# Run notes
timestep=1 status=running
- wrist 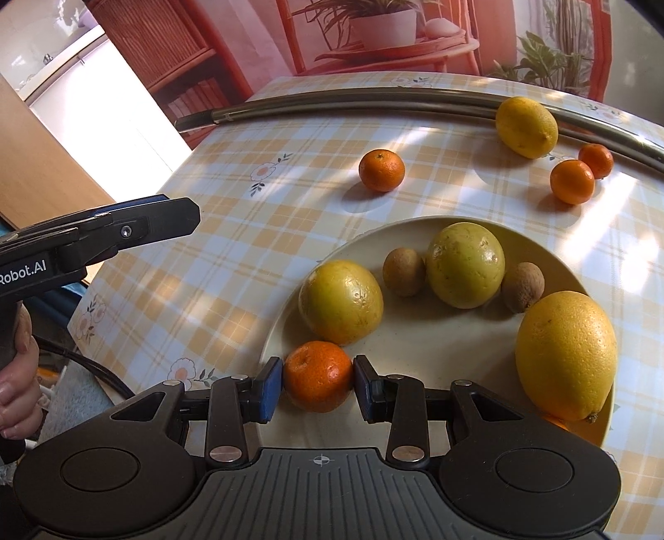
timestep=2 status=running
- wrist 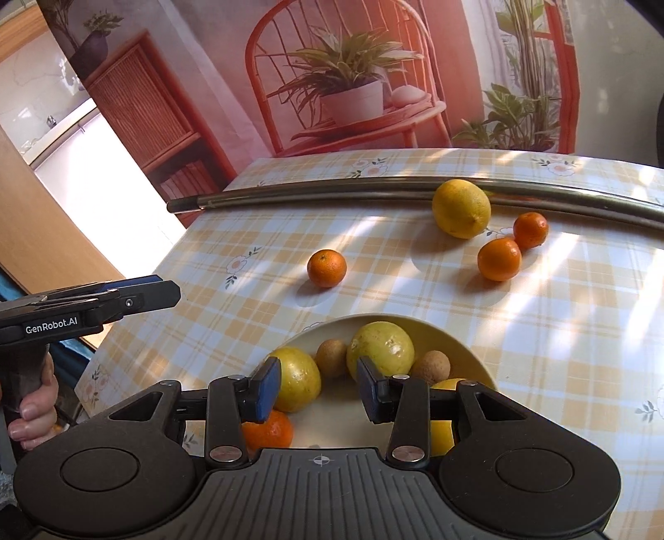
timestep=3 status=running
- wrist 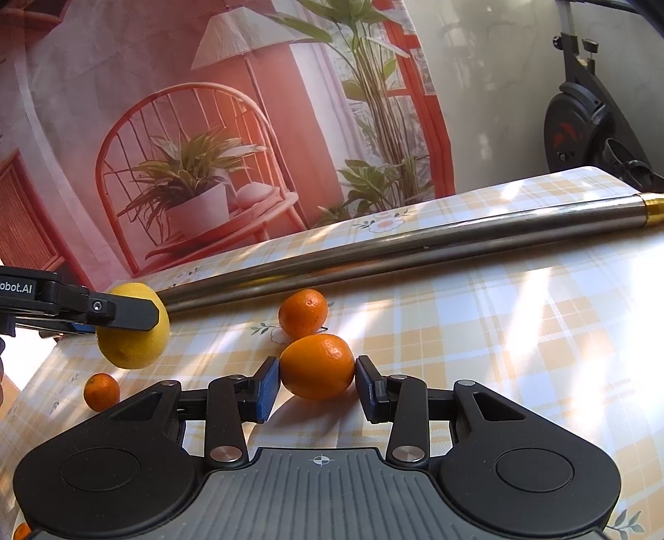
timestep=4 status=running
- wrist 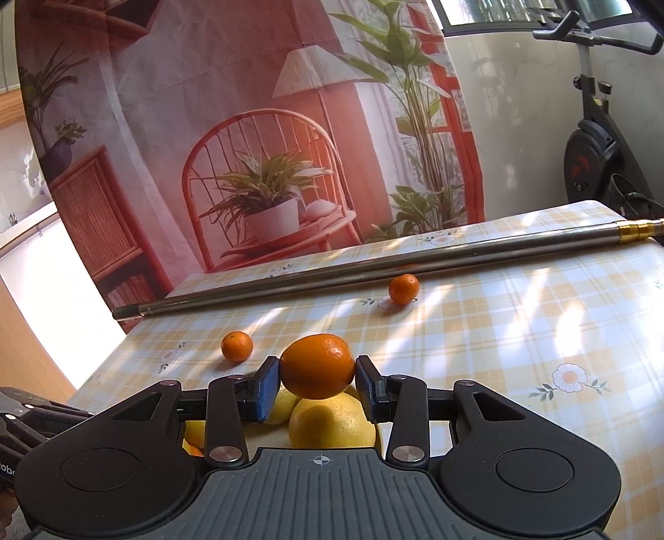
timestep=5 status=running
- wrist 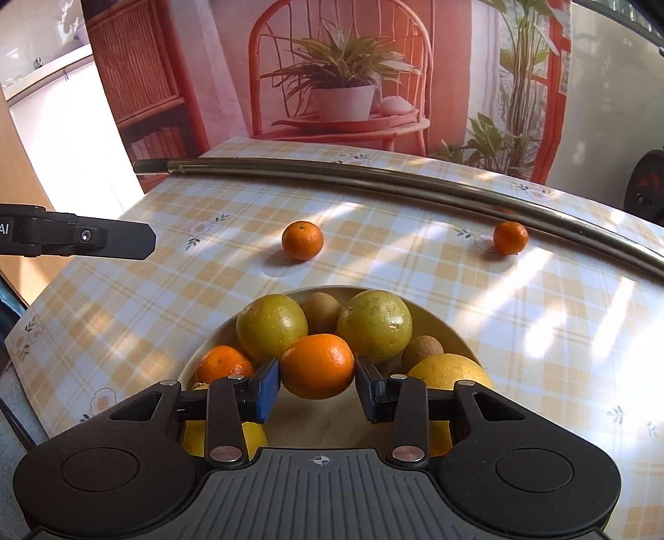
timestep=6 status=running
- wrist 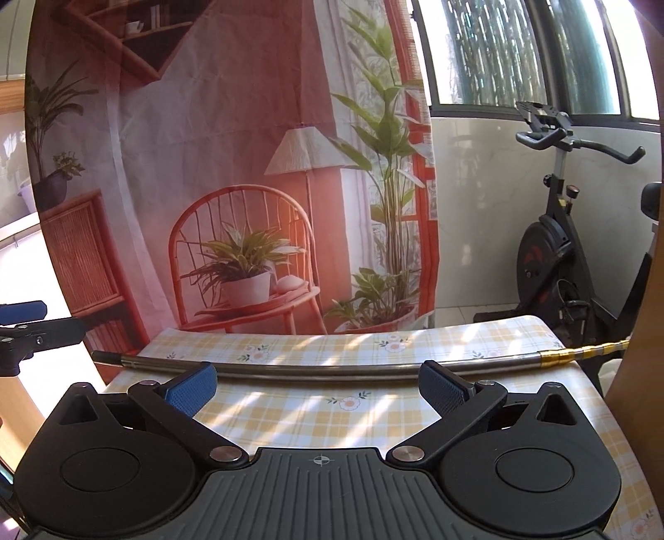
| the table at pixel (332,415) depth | 0.439 m |
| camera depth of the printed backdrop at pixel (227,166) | 0.720 m |
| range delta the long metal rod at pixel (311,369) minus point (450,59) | -0.651 m |
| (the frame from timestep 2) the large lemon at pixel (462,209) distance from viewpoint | 0.247 m |
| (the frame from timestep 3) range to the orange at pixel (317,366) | 0.132 m |
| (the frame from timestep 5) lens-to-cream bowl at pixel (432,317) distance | 0.194 m |
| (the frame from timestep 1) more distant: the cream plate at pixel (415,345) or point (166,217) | The cream plate at pixel (415,345) |
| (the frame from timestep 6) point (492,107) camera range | 1.186 m |
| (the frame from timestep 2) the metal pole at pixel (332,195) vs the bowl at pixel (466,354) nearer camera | The bowl |
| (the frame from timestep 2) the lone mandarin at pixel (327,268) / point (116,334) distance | 0.359 m |
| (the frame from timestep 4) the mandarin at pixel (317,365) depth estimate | 0.131 m |
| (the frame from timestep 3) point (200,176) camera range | 0.596 m |
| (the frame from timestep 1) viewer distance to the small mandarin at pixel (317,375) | 0.125 m |
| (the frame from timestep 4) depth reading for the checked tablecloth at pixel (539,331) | 0.226 m |
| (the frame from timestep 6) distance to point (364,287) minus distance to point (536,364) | 0.613 m |
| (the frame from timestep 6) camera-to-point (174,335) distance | 0.735 m |
